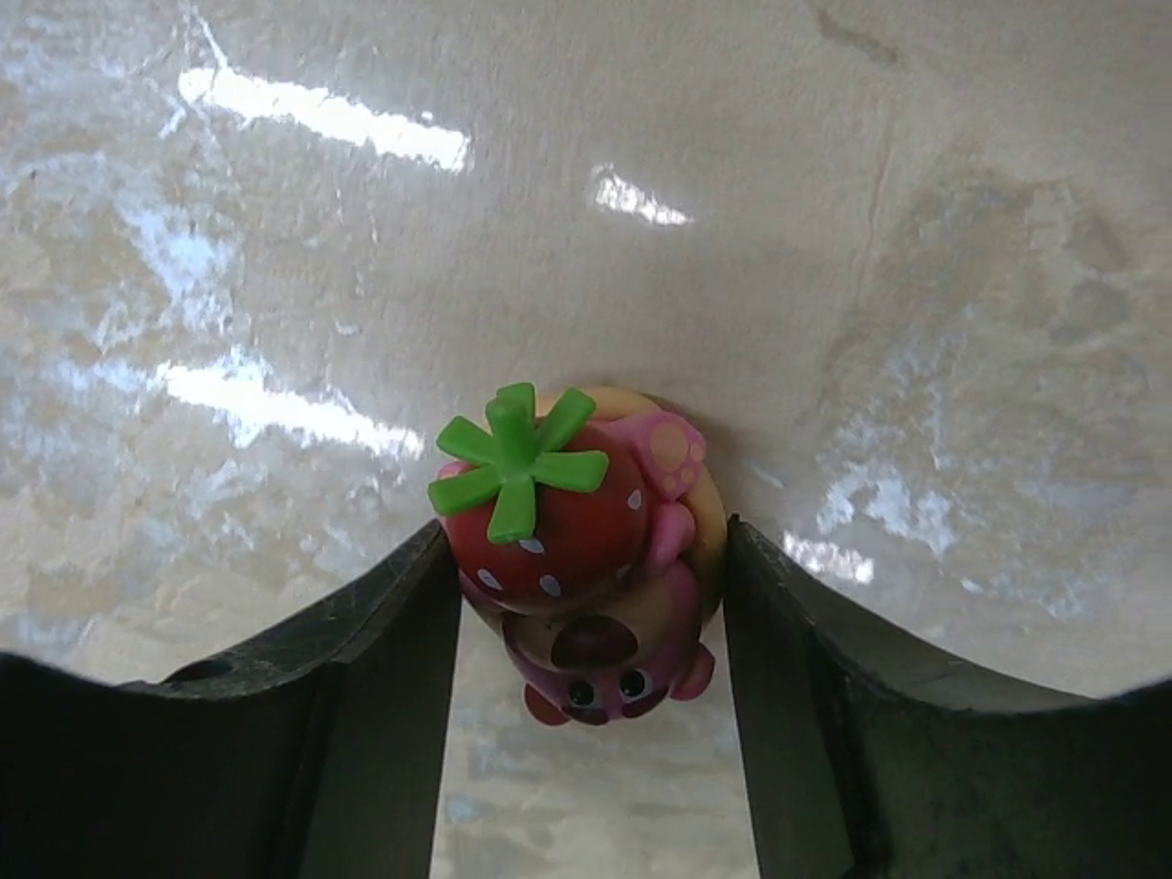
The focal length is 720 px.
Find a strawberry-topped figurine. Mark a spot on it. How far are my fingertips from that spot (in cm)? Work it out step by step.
Where the fingertips would meet: pixel (593, 537), depth ≈ 14.9 cm
Strawberry-topped figurine: pixel (539, 502), depth ≈ 10.8 cm
Forward = object depth − fingertip depth = 10.8 − 14.9 = -4.1 cm
Right of the fingertips ≈ -0.8 cm
Down from the fingertips ≈ -1.0 cm
Total distance = √(forward² + right² + down²) = √((-4.1)² + (-0.8)² + (-1.0)²) = 4.3 cm
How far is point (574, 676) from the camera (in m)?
0.13
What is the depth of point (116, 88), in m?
0.14
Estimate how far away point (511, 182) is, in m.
0.14
